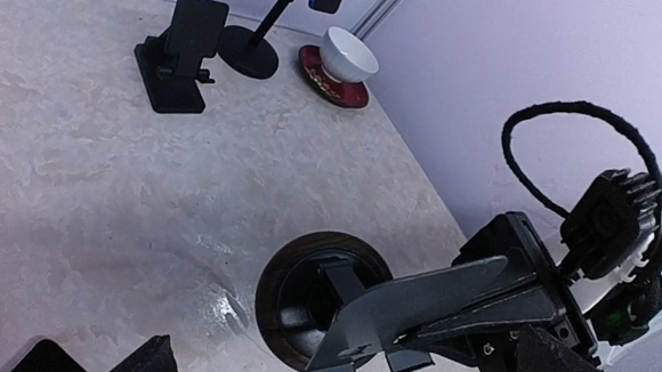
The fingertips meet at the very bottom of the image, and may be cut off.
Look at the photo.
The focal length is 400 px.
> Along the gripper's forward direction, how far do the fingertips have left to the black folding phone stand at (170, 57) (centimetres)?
36.8 centimetres
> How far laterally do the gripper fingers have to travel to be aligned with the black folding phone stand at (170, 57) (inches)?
left: 7.7 inches
